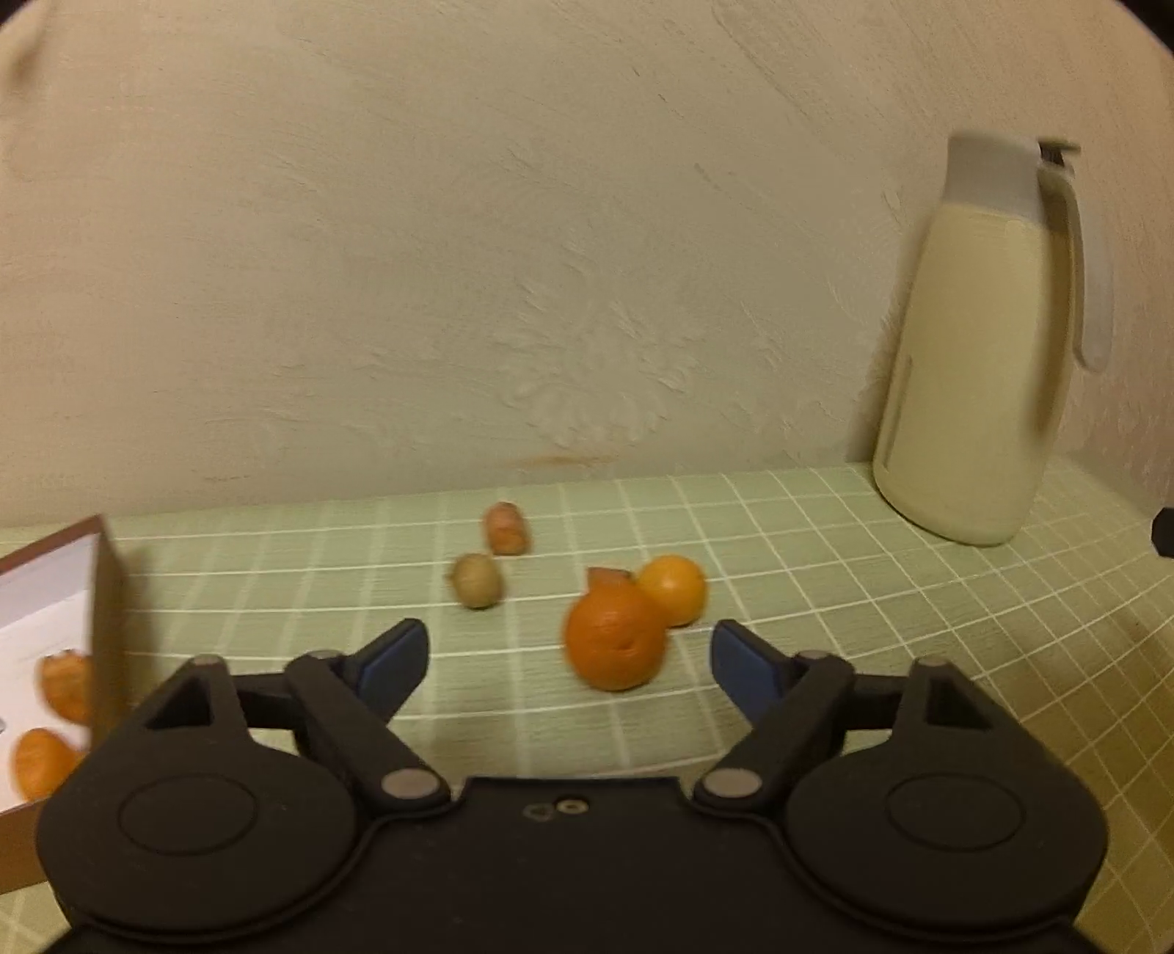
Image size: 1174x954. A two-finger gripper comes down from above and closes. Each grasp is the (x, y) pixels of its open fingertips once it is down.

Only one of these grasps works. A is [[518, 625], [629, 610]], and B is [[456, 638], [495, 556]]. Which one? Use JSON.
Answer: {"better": "B", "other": "misses"}

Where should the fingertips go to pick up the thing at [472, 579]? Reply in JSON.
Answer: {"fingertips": [[424, 597], [530, 590]]}

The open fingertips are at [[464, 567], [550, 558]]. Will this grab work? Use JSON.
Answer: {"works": false, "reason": "misses"}

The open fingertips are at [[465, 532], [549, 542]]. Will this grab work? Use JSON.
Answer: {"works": true}

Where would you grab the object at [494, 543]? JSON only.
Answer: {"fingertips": [[464, 542], [547, 536]]}

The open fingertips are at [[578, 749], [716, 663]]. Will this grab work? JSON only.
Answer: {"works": false, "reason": "misses"}

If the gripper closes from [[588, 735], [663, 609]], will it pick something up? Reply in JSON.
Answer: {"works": false, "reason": "blocked"}

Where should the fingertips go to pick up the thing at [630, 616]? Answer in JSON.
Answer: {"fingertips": [[535, 655], [688, 666]]}

